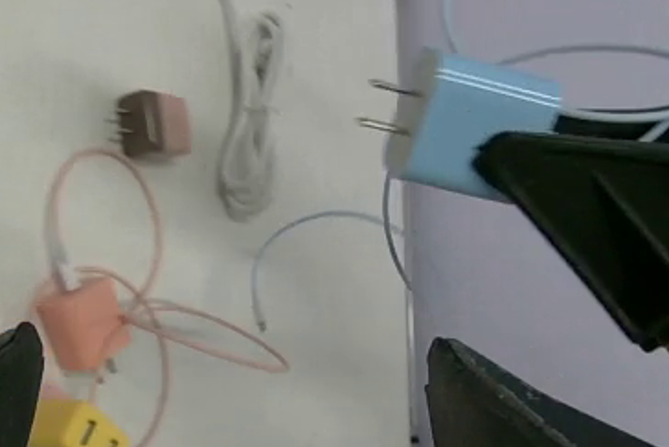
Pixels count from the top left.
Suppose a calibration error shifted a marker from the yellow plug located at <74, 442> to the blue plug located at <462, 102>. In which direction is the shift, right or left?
Right
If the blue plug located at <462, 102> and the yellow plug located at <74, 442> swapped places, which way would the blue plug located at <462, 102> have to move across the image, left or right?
Left
